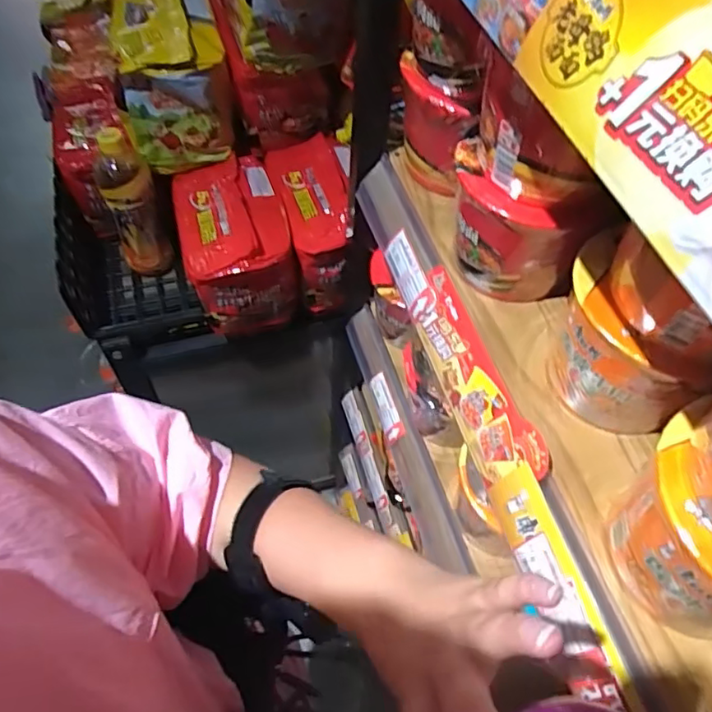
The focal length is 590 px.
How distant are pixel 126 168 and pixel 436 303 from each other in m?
0.47

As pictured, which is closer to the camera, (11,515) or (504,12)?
(11,515)

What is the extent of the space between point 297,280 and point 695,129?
595 mm

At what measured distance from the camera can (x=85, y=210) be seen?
83.8cm

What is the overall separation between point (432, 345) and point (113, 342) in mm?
484

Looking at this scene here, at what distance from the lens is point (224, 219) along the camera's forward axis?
751mm

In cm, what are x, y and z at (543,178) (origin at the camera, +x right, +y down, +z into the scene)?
(13.0, -12.4, 41.0)

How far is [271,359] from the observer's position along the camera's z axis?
3.049 feet

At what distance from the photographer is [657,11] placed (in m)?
0.23

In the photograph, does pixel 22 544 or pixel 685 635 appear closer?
pixel 22 544

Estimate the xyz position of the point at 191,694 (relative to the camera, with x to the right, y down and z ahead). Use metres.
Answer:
(-0.087, 0.178, 0.310)

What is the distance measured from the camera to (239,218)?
2.474 feet

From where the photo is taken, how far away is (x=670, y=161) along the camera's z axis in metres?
0.22

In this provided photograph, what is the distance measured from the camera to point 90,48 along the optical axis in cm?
89.4

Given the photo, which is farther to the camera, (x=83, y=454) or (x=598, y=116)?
(x=83, y=454)

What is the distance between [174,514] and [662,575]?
0.29 meters

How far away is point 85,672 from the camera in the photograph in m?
0.24

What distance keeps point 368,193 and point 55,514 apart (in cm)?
48.3

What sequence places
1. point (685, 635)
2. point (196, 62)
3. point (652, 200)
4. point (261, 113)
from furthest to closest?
point (261, 113) > point (196, 62) > point (685, 635) > point (652, 200)

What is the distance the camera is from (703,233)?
21.2 centimetres

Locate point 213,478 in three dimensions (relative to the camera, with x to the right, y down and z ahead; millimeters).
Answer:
(-91, 79, 377)

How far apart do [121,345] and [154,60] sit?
36.3cm

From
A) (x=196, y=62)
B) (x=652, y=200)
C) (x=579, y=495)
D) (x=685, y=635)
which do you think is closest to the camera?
(x=652, y=200)
